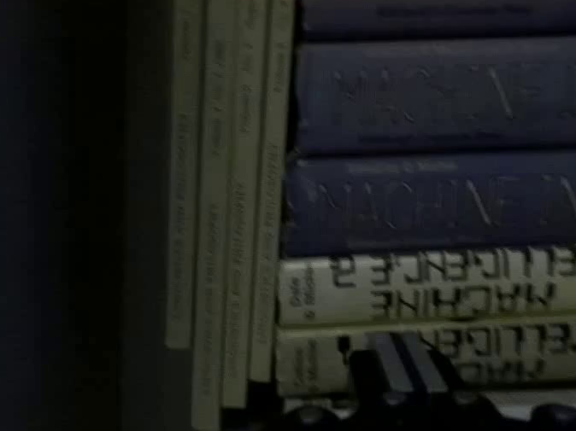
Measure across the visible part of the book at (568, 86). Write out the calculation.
Real size: about 3.7 cm
Endpoints: (567, 35), (570, 143)
Size in pixels = sqrt((570 - 567)^2 + (143 - 35)^2) = 108 px
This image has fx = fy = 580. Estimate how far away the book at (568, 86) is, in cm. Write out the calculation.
Distance = focal length * real size / size in pixels = 580 * 3.7 / 108 = 19.9 cm
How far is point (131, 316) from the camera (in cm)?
39.8
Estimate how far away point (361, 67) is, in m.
0.21
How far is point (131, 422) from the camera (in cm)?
41.8
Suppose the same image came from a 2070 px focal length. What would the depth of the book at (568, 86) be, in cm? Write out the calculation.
Distance = focal length * real size / size in pixels = 2070 * 3.7 / 108 = 70.9 cm
